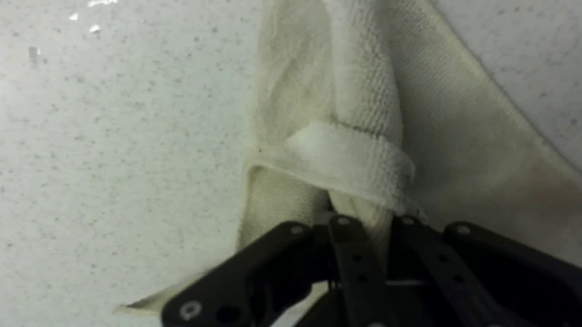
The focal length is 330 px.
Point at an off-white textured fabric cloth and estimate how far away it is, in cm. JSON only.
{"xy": [380, 105], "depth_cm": 14.0}
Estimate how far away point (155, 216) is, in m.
0.191
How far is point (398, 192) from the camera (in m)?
0.129
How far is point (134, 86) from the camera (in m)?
0.168
